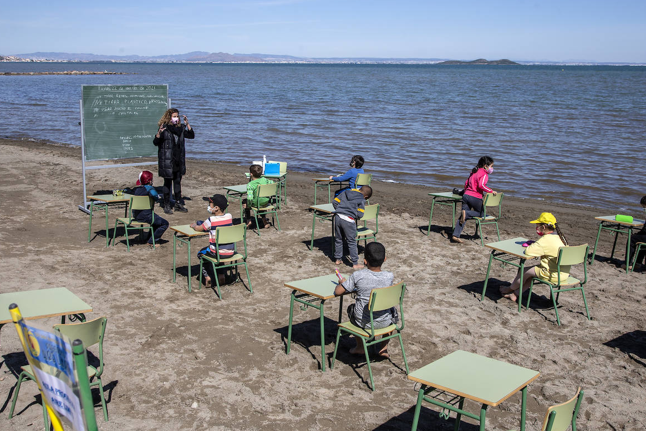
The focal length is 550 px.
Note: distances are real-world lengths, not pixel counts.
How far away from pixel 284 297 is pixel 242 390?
2.13 m

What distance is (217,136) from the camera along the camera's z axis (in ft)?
78.2

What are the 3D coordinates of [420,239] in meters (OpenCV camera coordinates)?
(1.68, 0.41, 9.55)

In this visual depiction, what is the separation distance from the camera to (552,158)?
62.2 ft

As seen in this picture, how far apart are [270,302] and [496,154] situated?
1520cm

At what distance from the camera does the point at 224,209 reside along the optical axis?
7.06 metres

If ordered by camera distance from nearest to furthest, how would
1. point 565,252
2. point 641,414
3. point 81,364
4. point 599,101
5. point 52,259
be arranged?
point 81,364
point 641,414
point 565,252
point 52,259
point 599,101

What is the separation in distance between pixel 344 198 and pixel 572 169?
12.1m

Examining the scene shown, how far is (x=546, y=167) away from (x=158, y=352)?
15228 millimetres

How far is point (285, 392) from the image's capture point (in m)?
4.74

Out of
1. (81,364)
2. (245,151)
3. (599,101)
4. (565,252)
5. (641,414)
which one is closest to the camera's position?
(81,364)

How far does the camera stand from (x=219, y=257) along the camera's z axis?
22.0 ft

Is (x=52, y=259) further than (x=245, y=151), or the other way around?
(x=245, y=151)

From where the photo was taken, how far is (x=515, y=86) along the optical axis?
218 ft

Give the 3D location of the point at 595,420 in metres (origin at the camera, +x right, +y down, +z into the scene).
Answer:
(2.22, 1.67, 4.47)

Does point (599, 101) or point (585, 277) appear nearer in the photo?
point (585, 277)

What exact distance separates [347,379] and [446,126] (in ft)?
78.4

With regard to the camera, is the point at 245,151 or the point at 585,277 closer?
the point at 585,277

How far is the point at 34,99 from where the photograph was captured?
41.1 metres

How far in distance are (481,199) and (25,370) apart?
7.25 metres

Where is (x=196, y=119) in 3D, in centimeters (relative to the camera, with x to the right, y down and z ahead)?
(-696, -527, 3044)

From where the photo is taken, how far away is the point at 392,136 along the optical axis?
23.9 metres

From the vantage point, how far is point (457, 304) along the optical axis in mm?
6770
